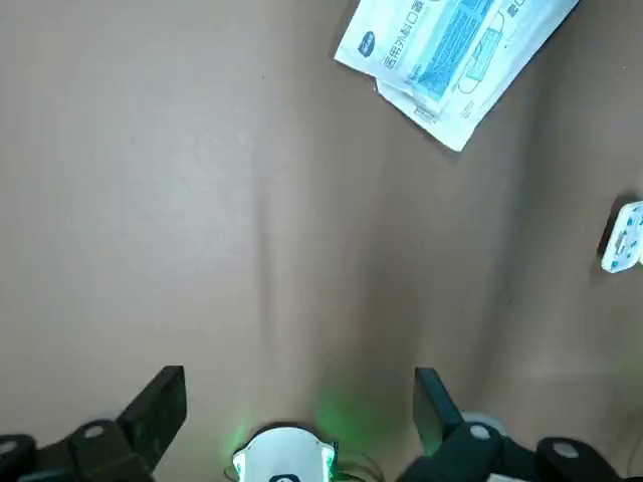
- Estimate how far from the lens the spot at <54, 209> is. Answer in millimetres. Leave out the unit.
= 504
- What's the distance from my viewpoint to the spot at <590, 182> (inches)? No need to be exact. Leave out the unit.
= 22
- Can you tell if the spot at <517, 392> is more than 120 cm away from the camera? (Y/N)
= N.
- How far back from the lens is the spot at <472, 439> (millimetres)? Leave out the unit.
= 93
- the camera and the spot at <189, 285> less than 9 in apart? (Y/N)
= N.
